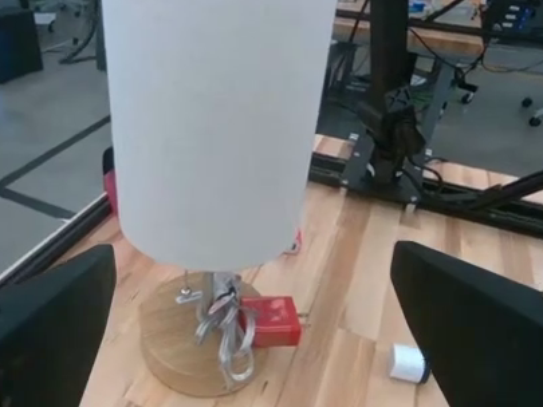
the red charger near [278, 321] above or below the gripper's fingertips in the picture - Below
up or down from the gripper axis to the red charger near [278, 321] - Down
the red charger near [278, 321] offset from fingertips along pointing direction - 26 centimetres
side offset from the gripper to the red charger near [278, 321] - Right by 5 centimetres
